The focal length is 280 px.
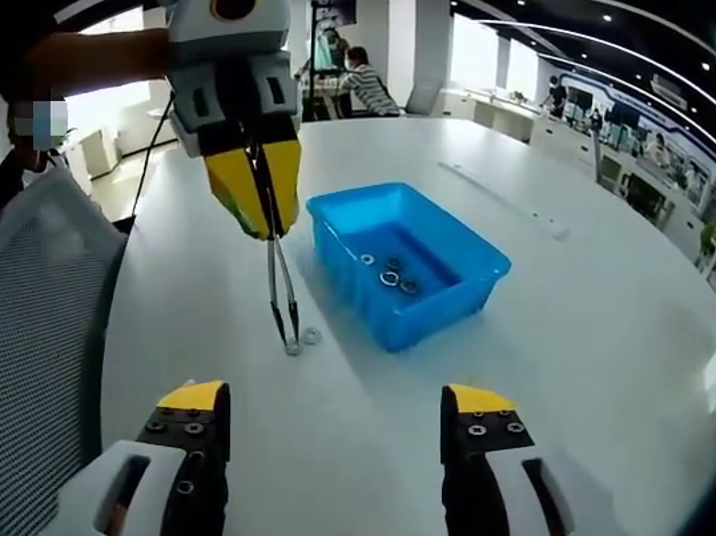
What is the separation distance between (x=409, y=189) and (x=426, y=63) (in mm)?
4361

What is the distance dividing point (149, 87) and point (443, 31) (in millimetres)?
4496

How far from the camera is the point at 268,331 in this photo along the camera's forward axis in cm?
21.0

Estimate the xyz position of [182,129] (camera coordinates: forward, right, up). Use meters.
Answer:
(0.115, -0.092, 0.074)

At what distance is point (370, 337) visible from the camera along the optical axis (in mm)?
215

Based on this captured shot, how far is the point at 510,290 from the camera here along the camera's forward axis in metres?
0.261

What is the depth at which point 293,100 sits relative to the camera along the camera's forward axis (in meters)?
0.141

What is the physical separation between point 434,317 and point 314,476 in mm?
132

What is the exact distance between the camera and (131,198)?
1.931 m

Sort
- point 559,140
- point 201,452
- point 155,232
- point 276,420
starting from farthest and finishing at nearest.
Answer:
1. point 559,140
2. point 155,232
3. point 276,420
4. point 201,452

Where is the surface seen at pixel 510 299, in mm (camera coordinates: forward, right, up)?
(250, 152, -32)

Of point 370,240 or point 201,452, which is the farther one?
point 370,240

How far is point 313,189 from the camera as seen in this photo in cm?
40.9

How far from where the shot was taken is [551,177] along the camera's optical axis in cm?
58.3

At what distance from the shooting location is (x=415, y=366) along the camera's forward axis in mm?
195

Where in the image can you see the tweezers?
(293, 313)

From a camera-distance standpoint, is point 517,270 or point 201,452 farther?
point 517,270

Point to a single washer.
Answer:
[310, 333]

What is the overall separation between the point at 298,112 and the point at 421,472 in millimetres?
228
